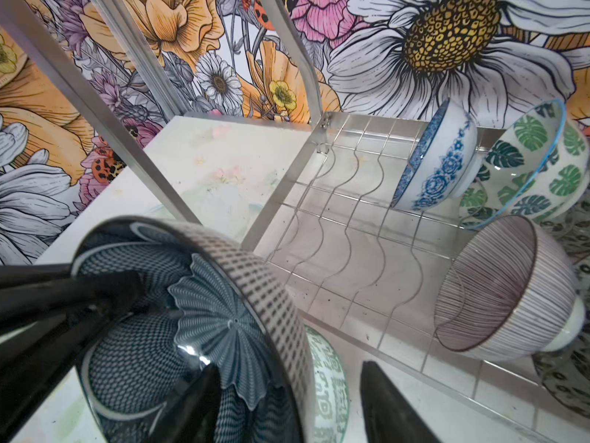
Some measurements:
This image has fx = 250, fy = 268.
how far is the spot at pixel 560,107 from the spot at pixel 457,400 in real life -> I get 0.255 metres.
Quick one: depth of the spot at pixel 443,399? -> That's 0.229 metres.
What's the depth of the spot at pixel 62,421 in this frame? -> 0.295 metres from the camera.
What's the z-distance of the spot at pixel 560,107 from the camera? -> That's 0.217 metres.
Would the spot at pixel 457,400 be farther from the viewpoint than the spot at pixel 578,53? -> No.
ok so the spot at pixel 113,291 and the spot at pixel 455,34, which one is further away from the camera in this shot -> Farther: the spot at pixel 455,34
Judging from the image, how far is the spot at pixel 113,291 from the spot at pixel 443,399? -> 0.283 metres
